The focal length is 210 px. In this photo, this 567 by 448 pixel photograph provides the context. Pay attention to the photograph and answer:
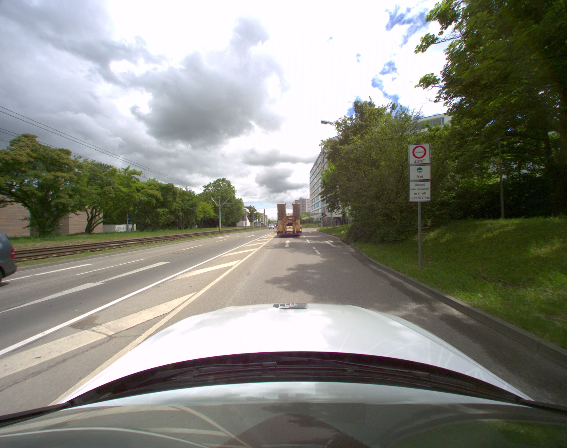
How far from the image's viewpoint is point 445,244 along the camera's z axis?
26.7 ft

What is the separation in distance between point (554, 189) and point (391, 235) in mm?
11381

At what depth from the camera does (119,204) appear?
89.4 ft

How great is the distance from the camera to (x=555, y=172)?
12.5 m

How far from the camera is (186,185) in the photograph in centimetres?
6159

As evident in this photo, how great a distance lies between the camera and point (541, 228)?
615cm

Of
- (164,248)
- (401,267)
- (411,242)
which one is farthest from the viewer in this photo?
(164,248)

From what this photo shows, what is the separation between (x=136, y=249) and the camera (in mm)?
13095

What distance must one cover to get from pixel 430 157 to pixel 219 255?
893 centimetres

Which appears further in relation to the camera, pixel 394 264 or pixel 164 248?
pixel 164 248

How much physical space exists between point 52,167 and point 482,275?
29.7 metres

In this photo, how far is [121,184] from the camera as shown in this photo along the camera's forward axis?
25239mm

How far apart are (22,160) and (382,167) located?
24.2 m

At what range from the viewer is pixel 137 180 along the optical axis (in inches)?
1049

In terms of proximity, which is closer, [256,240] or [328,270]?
[328,270]

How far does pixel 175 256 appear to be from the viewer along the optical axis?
9947 mm

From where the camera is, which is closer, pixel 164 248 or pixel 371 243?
pixel 371 243

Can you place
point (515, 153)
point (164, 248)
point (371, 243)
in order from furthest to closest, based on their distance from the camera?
1. point (515, 153)
2. point (164, 248)
3. point (371, 243)

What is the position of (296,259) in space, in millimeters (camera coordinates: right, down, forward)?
(374, 1488, 8759)

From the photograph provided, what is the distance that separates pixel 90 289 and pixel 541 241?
1122 cm

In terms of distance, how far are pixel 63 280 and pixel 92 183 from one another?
22814mm

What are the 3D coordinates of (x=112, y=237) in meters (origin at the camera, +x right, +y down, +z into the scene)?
(-18.19, 1.56, 22.10)

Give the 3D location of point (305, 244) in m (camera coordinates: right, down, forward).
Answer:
(1.17, 1.44, 14.13)
